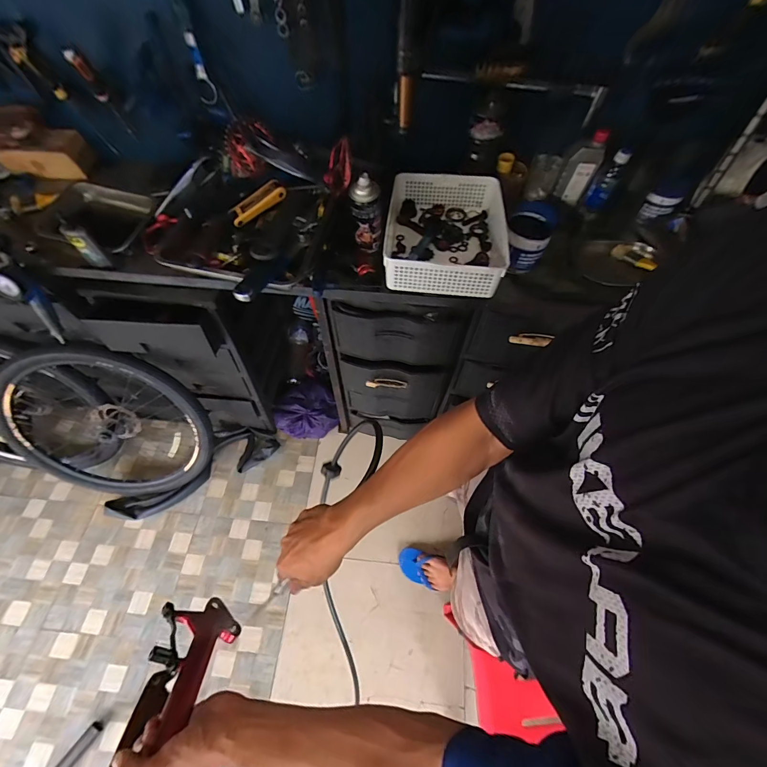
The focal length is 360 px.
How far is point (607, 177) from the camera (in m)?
0.834
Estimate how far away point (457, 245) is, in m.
0.771
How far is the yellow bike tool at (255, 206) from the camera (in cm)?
77.5
